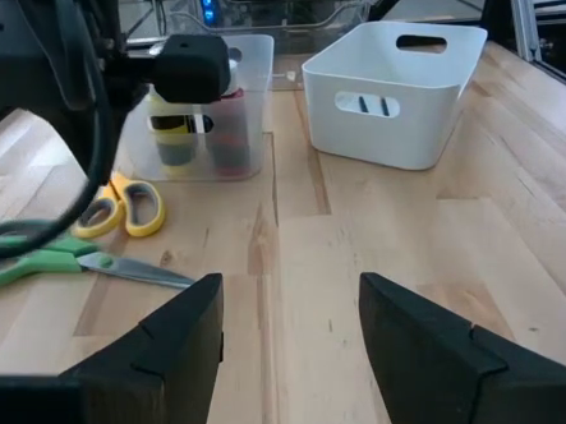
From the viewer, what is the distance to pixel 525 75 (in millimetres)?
551

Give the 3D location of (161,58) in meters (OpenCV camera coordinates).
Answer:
(-0.073, -0.092, 0.244)

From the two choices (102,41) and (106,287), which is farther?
(106,287)

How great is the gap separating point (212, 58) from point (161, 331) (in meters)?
0.208

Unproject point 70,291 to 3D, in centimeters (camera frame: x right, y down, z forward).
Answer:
(-14.8, 5.6, 27.8)

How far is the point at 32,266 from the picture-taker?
29.0 centimetres

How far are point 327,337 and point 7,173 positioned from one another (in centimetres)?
37.8

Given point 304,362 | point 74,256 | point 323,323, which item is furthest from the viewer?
point 74,256

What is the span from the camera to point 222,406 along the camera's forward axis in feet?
0.694

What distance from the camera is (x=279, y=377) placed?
22.4cm

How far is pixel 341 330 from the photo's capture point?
248 millimetres

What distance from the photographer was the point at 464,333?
2.88 inches

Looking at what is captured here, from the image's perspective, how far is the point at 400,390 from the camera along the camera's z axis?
8.4 cm

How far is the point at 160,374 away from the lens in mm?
57

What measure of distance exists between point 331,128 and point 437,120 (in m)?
0.093

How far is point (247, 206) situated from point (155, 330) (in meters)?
0.282

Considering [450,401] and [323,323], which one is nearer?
[450,401]
